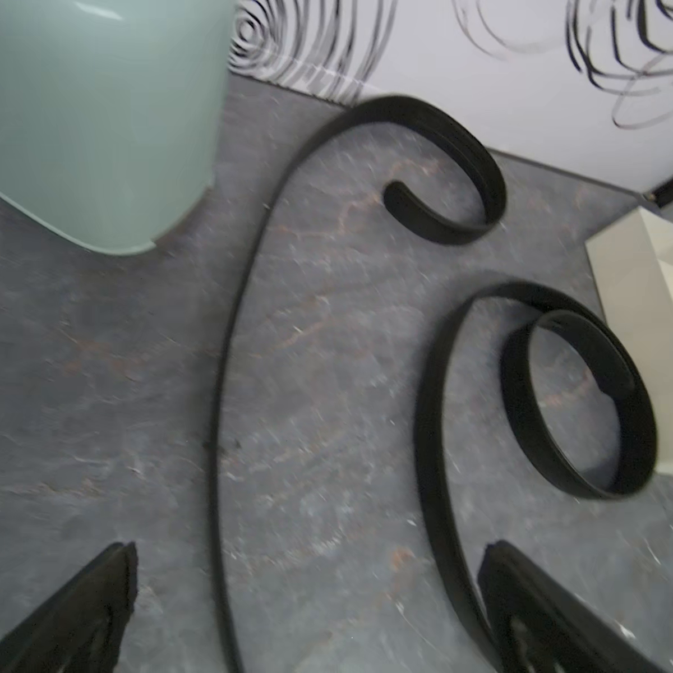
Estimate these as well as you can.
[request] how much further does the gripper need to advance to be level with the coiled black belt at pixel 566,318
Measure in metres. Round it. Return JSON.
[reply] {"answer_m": 0.32}
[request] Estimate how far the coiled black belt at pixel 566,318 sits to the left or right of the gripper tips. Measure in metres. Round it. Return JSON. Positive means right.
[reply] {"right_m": 0.28}
